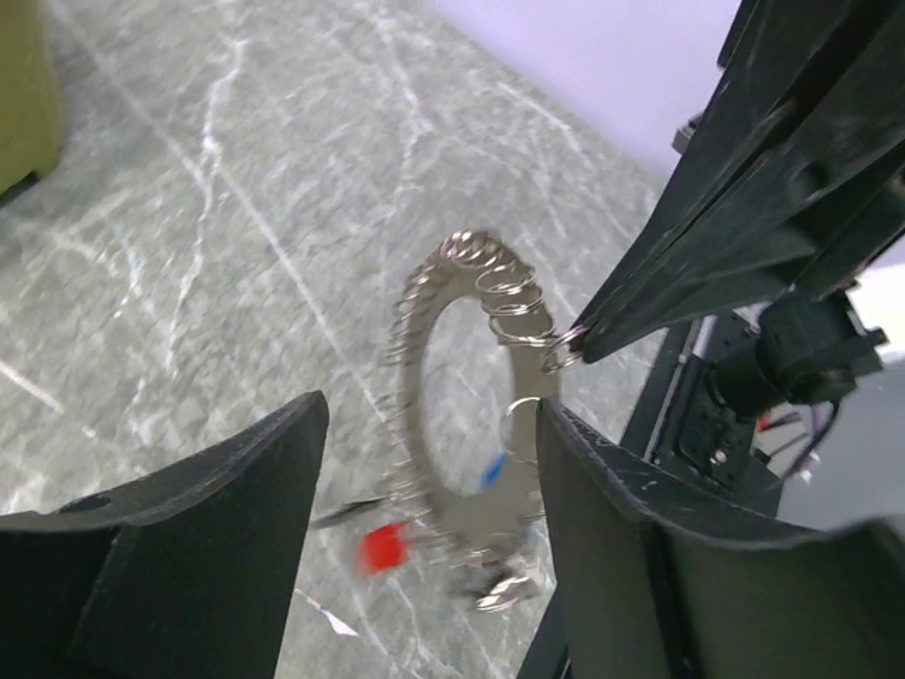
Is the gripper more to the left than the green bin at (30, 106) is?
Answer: No.
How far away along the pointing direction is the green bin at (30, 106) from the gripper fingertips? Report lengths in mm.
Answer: 255 millimeters.
